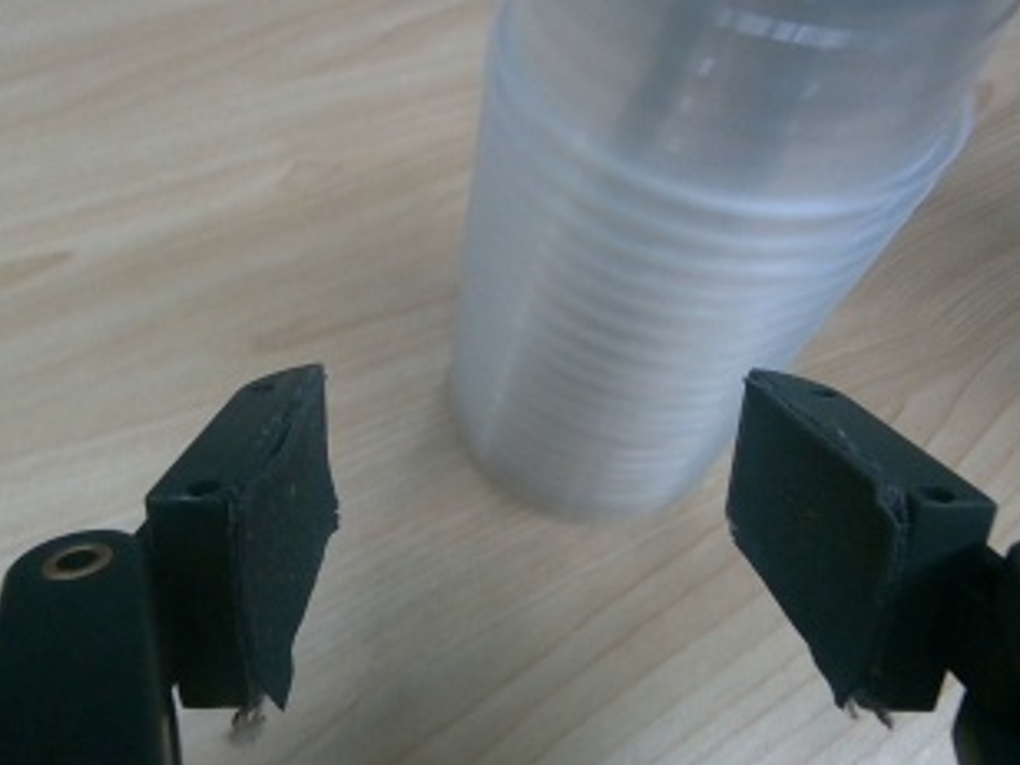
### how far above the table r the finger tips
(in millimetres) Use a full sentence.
The fingertips are 58 millimeters off the table.

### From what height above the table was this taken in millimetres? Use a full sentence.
The lens's height over the table is 155 millimeters.

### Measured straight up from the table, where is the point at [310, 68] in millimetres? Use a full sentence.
Relative to the table, the height of the point at [310, 68] is 0 millimeters.

